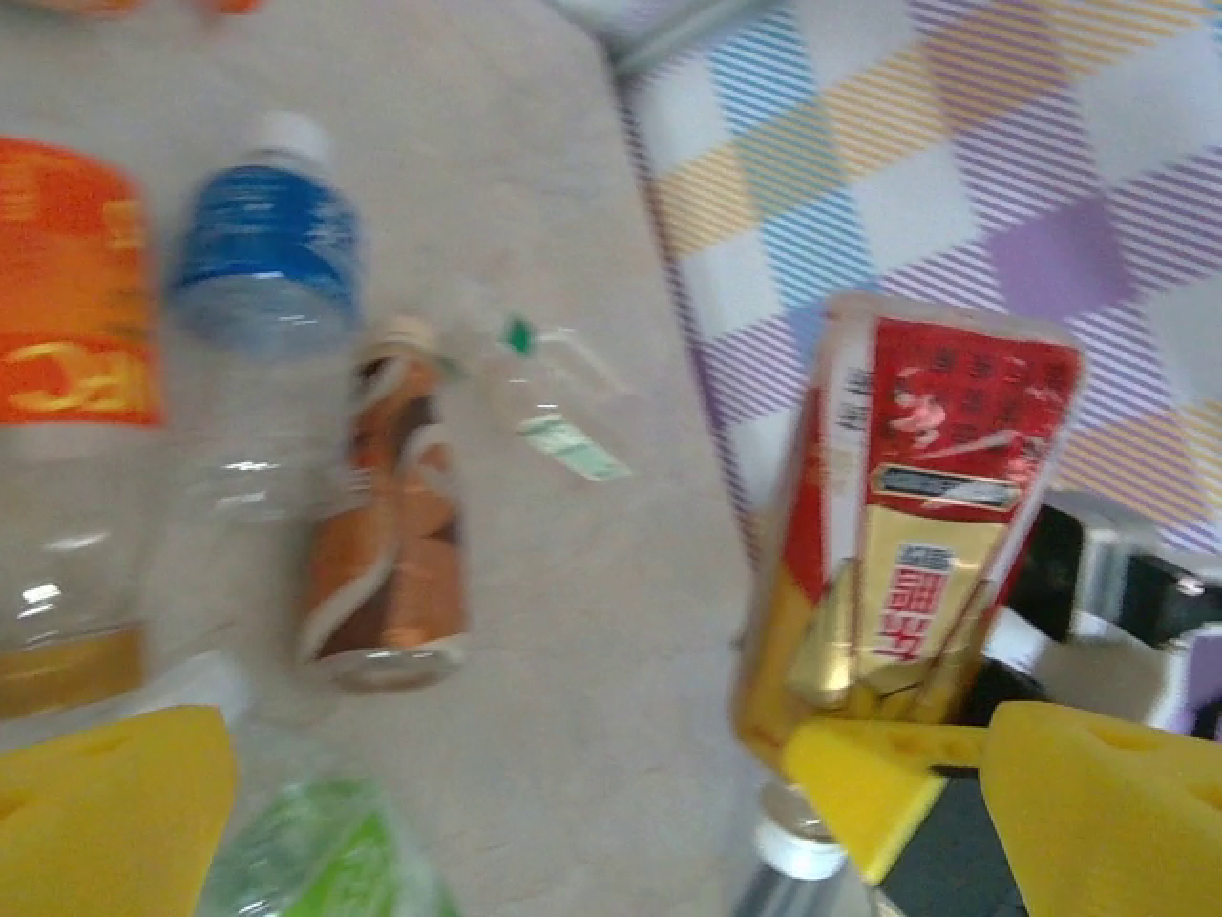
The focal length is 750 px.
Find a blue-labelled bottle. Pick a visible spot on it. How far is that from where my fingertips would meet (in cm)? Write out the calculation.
Where the fingertips would meet: at (606, 744), depth ≈ 9.3 cm
Blue-labelled bottle: at (264, 304), depth ≈ 26.1 cm
Ahead = object depth - fingertip depth = 26.1 - 9.3 = 16.8 cm
Right of the fingertips ≈ -11.8 cm
Down from the fingertips ≈ -9.0 cm
Straight-line distance = sqrt(ahead^2 + right^2 + down^2) = sqrt(16.8^2 + (-11.8)^2 + (-9.0)^2) = 22.4 cm
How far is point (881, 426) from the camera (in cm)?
18.4
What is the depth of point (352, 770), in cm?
29.5
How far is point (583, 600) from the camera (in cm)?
45.2
